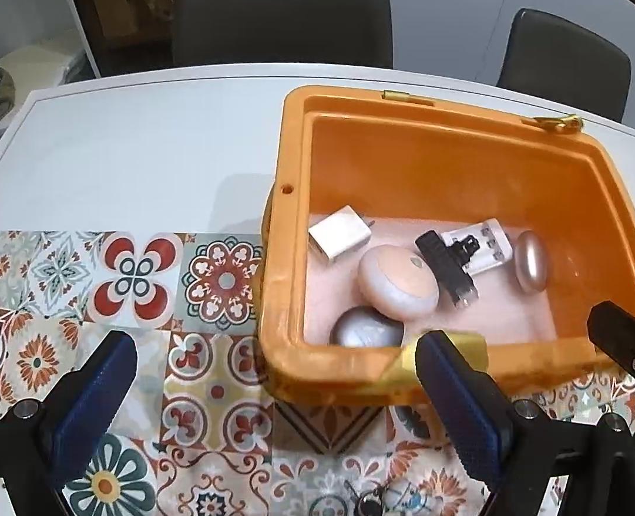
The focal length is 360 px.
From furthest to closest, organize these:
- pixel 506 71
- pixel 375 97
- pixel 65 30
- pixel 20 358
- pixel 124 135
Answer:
pixel 65 30, pixel 506 71, pixel 124 135, pixel 20 358, pixel 375 97

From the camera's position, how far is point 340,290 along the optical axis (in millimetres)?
315

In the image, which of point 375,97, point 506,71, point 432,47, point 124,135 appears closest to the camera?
point 375,97

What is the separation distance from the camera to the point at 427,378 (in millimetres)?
111

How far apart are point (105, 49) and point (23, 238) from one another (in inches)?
38.04

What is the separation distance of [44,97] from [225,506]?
645mm

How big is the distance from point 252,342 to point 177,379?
7.2 centimetres

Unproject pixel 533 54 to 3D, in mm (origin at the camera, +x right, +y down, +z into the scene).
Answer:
(402, -350, 487)

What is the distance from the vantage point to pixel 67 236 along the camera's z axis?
32.6 cm

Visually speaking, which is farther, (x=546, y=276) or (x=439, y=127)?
(x=546, y=276)

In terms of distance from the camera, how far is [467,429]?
0.082 metres

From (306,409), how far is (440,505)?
0.149m

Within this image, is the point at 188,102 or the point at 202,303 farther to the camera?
the point at 188,102

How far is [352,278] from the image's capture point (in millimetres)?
320

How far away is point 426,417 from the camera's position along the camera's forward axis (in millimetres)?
278

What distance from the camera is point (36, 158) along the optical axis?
14.75 inches

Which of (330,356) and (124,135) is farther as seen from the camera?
(124,135)

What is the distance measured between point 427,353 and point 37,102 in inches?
26.19

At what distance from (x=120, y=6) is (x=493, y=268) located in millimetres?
1206

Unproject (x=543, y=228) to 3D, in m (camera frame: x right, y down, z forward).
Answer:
(0.247, -0.027, 0.336)

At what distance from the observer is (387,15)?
52.2cm

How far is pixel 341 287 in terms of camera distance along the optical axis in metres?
0.316

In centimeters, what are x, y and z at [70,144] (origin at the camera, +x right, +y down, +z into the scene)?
(-33.2, -15.2, 38.9)
